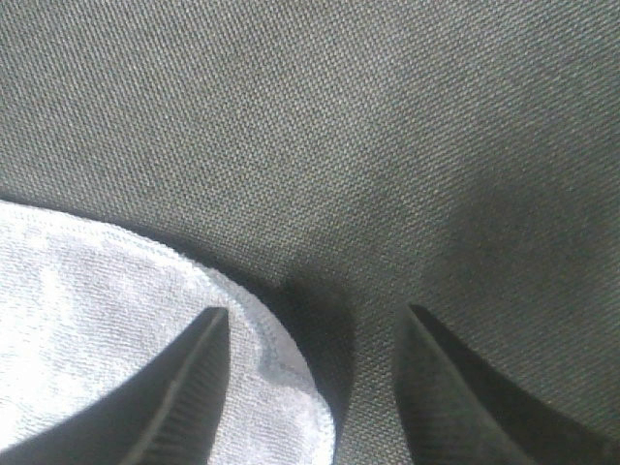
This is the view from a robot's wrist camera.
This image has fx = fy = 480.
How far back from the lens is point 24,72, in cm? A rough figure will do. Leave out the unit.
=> 17
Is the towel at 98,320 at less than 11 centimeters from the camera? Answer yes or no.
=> no
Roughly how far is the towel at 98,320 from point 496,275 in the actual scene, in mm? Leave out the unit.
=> 134
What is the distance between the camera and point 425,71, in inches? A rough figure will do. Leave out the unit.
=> 6
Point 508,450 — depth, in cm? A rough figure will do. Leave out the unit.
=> 6
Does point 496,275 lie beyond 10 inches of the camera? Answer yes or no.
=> no
